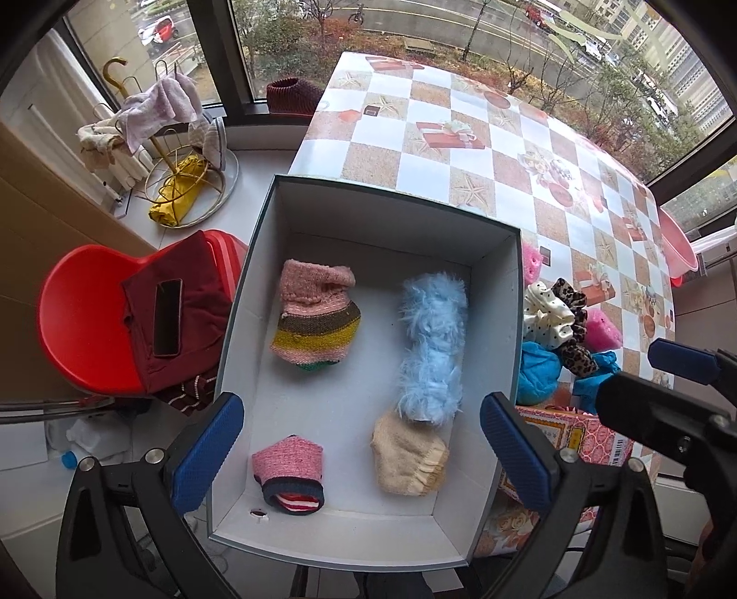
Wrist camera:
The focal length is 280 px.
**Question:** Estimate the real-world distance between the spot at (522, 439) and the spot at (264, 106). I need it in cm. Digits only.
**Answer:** 110

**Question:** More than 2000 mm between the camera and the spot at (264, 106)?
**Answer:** Nope.

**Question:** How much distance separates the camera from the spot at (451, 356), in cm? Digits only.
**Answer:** 23

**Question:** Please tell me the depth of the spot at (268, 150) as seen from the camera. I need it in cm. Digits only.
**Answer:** 94

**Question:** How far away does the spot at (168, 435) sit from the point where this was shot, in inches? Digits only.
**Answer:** 29

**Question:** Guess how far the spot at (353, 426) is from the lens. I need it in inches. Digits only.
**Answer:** 10

